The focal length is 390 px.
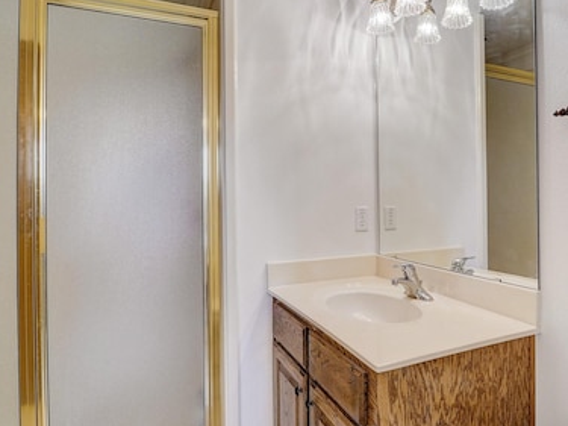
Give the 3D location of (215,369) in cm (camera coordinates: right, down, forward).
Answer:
(-28, 69, 181)

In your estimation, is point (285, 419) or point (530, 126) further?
point (285, 419)

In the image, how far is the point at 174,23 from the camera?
1.76 m

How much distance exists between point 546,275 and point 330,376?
732mm

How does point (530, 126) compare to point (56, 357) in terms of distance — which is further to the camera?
point (56, 357)

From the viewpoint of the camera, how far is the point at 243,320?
178 cm

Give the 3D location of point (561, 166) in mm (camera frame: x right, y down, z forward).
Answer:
(825, -140, 1029)

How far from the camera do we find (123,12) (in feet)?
5.60

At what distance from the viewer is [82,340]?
66.8 inches

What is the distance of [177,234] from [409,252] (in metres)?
1.05

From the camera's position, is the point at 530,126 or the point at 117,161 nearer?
the point at 530,126

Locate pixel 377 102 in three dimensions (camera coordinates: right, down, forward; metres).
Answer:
(0.51, -0.59, 1.95)

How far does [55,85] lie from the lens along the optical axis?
1.65m

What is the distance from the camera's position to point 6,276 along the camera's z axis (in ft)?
5.38

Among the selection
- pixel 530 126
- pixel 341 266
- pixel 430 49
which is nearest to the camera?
pixel 530 126

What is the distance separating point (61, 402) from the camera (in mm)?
1691

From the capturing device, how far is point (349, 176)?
1934 millimetres

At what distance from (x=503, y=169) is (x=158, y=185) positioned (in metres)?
1.39

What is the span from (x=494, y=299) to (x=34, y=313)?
5.65 ft

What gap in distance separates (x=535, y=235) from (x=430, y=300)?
48 centimetres

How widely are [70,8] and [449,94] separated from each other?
1.58m

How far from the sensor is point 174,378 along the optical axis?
179 cm

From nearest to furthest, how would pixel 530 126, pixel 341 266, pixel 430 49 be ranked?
pixel 530 126 < pixel 430 49 < pixel 341 266
